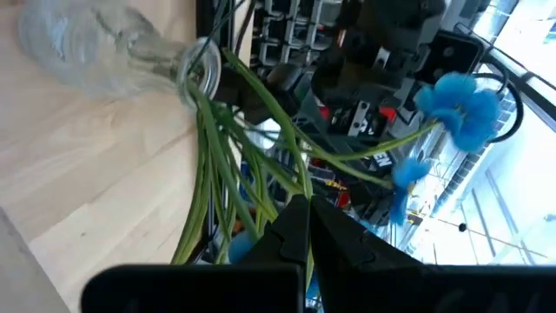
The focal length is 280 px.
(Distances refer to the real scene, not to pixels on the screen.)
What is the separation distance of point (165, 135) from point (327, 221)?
0.37m

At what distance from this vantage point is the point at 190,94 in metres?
0.18

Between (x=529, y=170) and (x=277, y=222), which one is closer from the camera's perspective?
(x=277, y=222)

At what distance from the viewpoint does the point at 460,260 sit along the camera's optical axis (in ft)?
12.07

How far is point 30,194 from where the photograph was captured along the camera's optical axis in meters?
0.24

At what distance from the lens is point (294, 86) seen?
0.40 m

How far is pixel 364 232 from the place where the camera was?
2.88 inches

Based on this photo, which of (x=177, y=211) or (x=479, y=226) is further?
(x=479, y=226)

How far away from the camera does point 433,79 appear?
26.3cm

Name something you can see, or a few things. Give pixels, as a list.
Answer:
- blue flowers [260, 188]

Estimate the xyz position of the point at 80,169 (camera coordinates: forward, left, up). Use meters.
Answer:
(0.283, 0.201, -0.012)

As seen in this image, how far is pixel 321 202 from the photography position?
9.7cm

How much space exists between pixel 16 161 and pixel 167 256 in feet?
1.14

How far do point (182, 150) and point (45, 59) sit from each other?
0.25m

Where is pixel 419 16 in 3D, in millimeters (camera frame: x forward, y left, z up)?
(211, -106, 107)

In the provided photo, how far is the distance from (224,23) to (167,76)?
0.26 metres

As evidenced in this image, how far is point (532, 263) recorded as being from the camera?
268.3cm

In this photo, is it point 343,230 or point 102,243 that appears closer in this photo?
point 343,230
